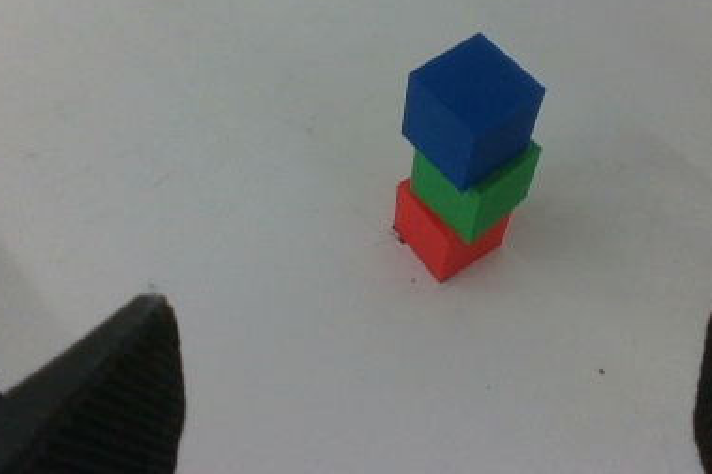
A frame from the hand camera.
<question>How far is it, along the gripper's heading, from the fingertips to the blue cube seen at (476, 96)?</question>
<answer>0.307 m forward.</answer>
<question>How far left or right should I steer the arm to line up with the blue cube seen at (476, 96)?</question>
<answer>Approximately 0.035 m right.</answer>
